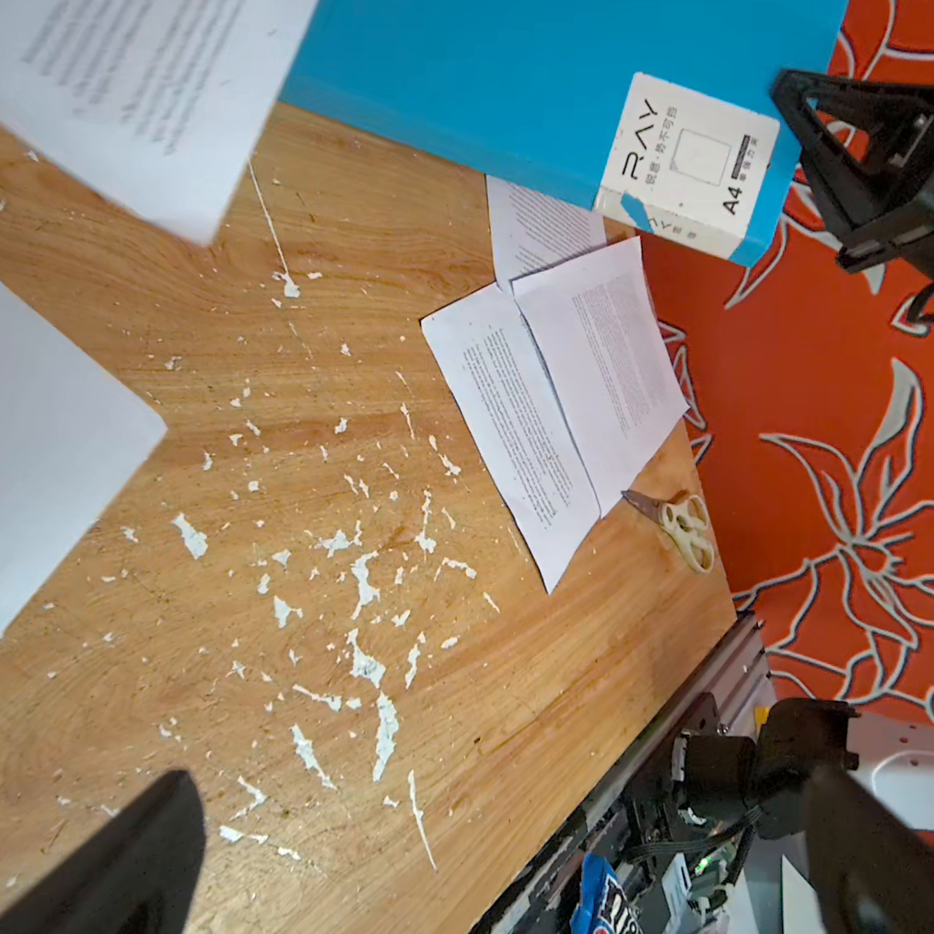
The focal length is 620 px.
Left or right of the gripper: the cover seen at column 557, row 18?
Right.
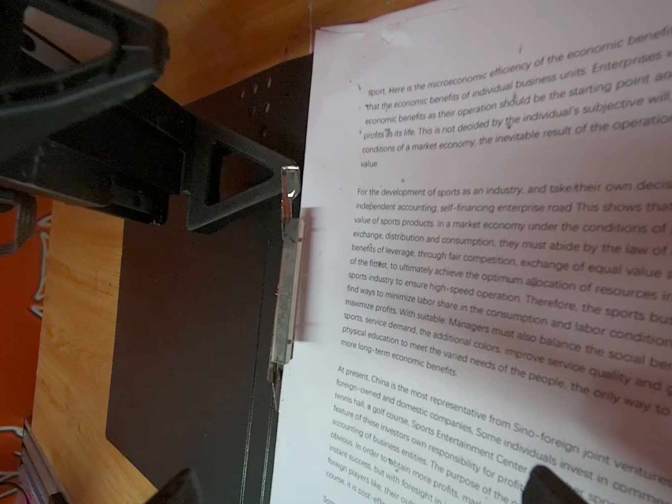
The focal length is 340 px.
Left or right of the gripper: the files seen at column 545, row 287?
Right.
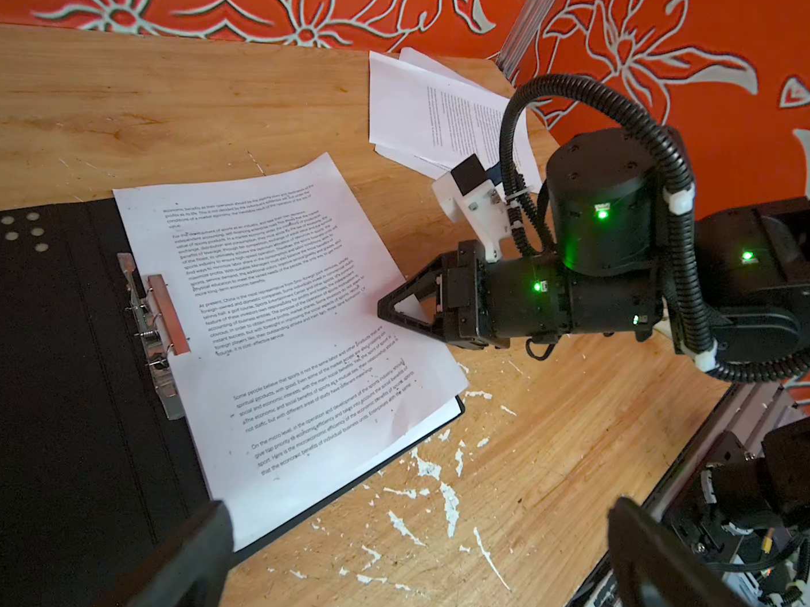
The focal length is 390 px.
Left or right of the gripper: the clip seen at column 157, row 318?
Left.
